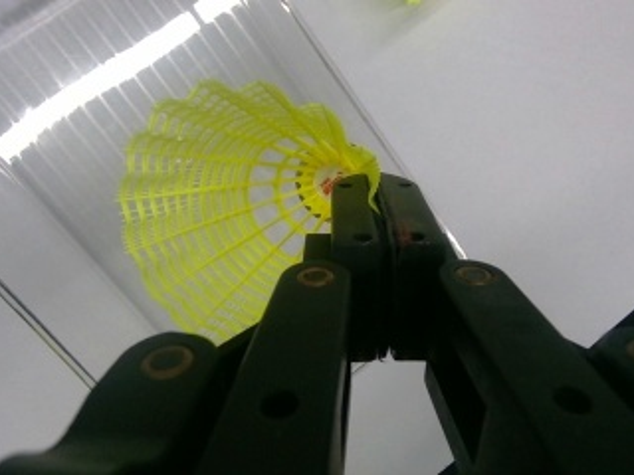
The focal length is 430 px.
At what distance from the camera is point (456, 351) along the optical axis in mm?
73

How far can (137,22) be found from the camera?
240mm

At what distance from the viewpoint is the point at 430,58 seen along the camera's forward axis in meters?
0.28

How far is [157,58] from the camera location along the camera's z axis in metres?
0.24

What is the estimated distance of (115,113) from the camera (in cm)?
23.8

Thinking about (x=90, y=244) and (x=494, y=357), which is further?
(x=90, y=244)

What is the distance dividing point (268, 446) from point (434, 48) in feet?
0.94

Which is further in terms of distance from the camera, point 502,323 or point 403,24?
point 403,24

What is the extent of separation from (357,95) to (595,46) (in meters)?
0.20

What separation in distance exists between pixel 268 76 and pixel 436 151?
0.378 feet

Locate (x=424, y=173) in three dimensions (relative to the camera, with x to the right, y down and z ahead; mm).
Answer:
(70, -42, 274)

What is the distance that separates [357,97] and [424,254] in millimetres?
199

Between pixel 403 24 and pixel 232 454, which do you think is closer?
pixel 232 454

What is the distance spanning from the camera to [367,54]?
266mm

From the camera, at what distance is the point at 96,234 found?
0.24 metres

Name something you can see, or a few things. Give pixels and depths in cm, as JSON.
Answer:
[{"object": "tray floor", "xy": [48, 109], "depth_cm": 23.2}]

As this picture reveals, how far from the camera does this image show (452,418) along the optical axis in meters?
0.07

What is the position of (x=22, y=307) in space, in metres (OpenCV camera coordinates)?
(-0.149, 0.036, 0.229)
